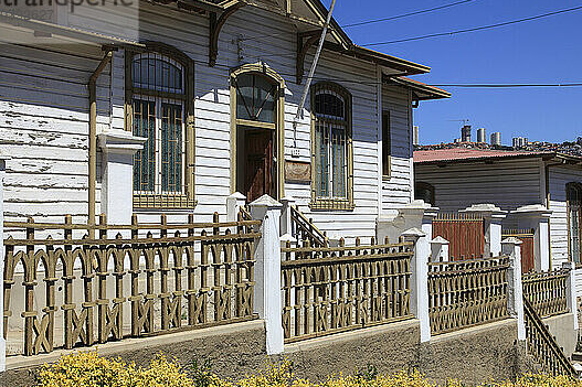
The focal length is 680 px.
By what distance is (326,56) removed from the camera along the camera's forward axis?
48.7ft

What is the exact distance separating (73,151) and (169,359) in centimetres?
432

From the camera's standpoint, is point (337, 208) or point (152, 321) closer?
point (152, 321)

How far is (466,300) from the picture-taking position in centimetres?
1098

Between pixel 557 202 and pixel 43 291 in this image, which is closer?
pixel 43 291

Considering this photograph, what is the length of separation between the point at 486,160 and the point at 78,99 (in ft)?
49.7

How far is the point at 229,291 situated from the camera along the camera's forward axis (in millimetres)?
7277

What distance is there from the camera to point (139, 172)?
1072 centimetres

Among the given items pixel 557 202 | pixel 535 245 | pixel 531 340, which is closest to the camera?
pixel 531 340

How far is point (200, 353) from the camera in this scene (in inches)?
267

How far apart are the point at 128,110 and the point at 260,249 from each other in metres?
4.11

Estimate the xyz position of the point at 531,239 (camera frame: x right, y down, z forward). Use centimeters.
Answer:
(645, 124, 1814)

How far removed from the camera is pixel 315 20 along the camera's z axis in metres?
13.7

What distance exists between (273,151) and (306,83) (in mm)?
1694

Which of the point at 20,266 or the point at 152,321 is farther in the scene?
the point at 20,266

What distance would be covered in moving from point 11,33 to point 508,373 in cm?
937

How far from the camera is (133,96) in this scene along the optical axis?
10580 mm

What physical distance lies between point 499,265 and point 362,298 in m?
4.32

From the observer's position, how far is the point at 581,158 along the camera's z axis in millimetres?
21798

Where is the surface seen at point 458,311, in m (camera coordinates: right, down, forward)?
(2.63, 1.85, 10.64)

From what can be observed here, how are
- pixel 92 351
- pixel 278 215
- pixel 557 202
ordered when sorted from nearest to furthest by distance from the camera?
pixel 92 351
pixel 278 215
pixel 557 202

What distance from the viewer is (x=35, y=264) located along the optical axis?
217 inches

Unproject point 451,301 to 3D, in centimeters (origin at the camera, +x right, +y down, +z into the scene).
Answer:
(249, 168, 1055)
